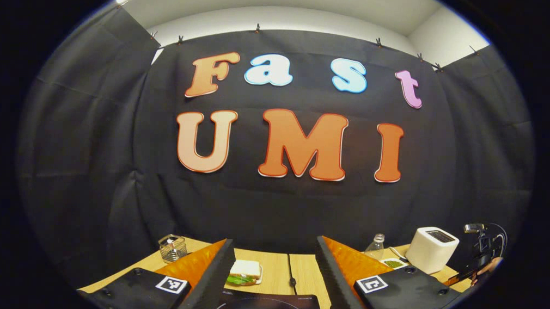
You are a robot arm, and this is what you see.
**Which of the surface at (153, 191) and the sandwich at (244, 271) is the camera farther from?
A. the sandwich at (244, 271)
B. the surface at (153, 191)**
B.

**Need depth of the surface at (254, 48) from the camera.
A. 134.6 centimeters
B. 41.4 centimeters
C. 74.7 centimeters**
C.

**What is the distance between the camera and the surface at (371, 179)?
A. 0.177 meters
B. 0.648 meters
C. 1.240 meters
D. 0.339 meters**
B.

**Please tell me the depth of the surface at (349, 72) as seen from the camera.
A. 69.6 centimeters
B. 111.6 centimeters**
A.

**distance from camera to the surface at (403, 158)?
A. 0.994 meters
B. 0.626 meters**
B.

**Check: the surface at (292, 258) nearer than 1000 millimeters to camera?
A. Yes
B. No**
A.

